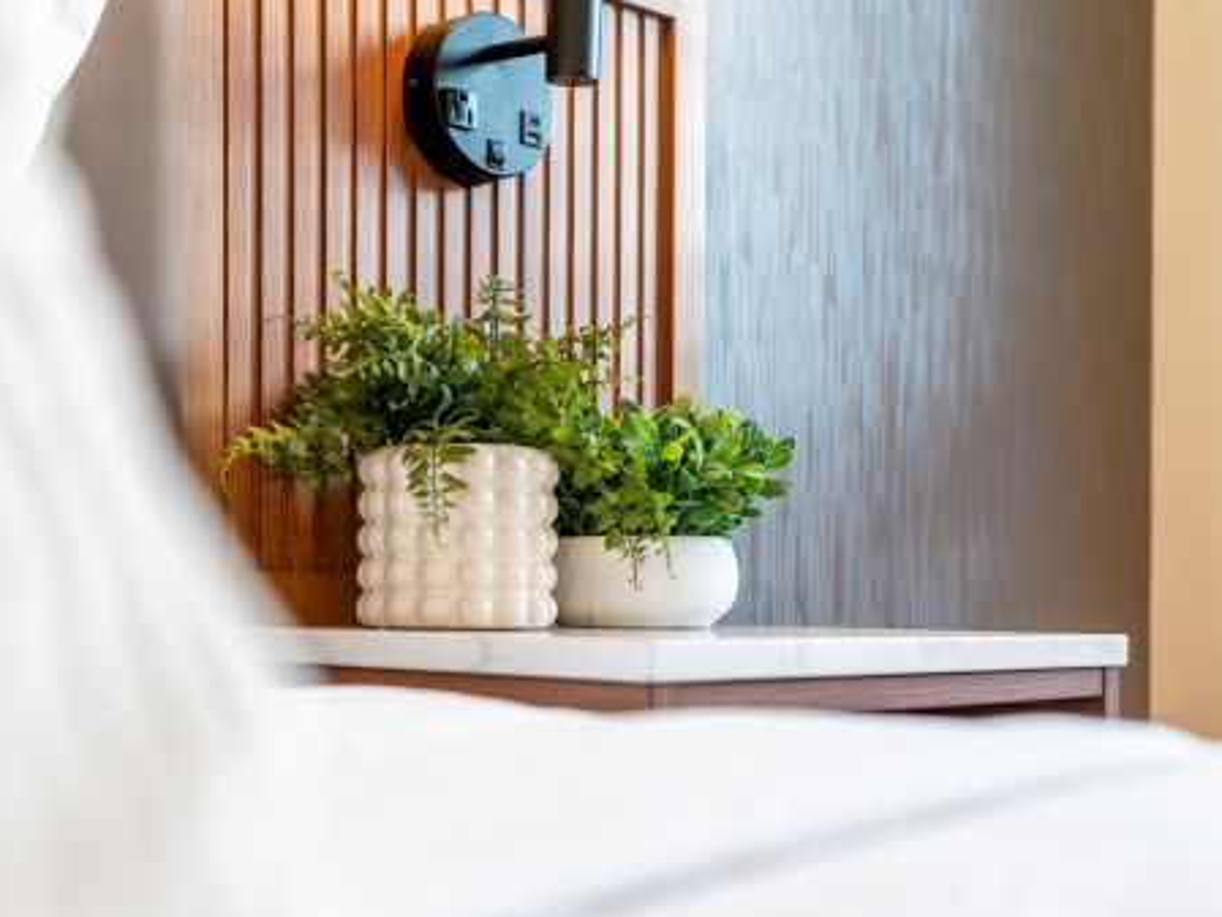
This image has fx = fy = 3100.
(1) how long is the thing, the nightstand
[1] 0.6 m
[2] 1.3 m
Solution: [1]
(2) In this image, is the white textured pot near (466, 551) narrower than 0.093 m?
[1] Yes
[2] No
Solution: [2]
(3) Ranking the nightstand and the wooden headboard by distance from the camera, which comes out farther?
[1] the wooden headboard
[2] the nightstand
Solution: [1]
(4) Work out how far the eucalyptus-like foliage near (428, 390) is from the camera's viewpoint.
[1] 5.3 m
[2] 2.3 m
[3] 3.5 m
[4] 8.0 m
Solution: [2]
